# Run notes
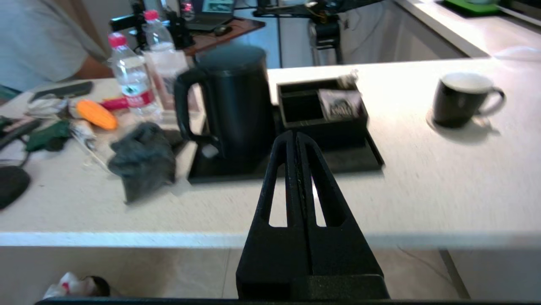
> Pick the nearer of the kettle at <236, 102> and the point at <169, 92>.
Should be the kettle at <236, 102>.
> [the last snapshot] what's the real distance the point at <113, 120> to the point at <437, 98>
The distance is about 0.729 m.
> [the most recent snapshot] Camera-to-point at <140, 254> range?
1.413 m.
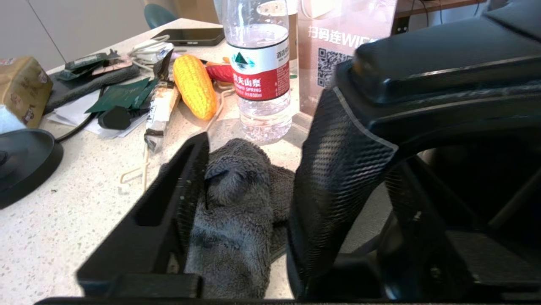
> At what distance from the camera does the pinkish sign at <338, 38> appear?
About 0.266 m.
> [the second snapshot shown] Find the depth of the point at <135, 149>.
Looks like 0.344 m.
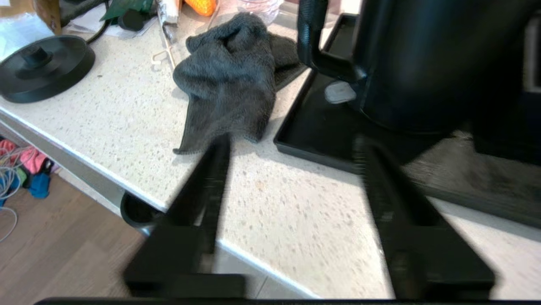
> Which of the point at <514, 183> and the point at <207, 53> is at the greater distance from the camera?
The point at <207, 53> is deeper.
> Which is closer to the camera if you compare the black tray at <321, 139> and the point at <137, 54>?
The black tray at <321, 139> sits closer.
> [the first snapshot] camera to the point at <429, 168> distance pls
I'd estimate 0.476 m.
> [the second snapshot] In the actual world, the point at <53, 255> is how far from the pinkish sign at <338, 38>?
They're about 0.332 m apart.
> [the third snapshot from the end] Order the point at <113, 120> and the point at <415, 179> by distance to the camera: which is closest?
The point at <415, 179> is in front.
